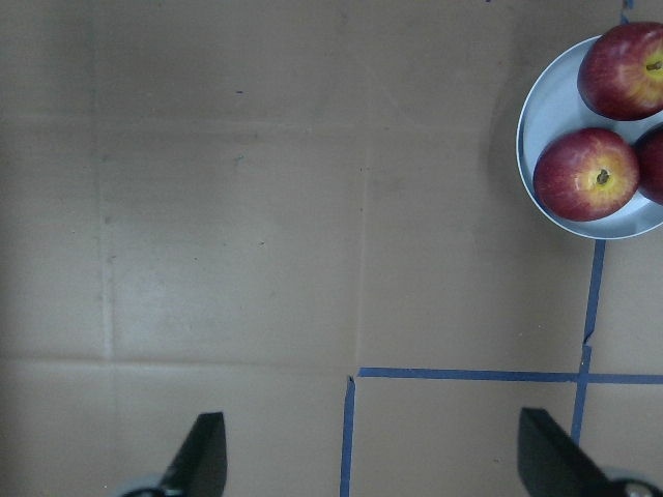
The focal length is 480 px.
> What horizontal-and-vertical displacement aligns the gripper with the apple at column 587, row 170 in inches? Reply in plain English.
Needs 7.7 inches to the right and 4.0 inches up to point at the apple at column 587, row 170.
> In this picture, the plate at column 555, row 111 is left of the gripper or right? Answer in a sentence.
It's right for the plate.
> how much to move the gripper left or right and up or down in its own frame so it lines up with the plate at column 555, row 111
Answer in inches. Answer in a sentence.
The in-plane displacement from the gripper axis to the plate at column 555, row 111 amounts to 7.6 inches to the right and 6.2 inches up.
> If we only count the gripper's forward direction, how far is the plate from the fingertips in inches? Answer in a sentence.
I'd say 11.8 inches.
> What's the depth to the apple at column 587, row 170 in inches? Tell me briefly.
About 15.4 inches.
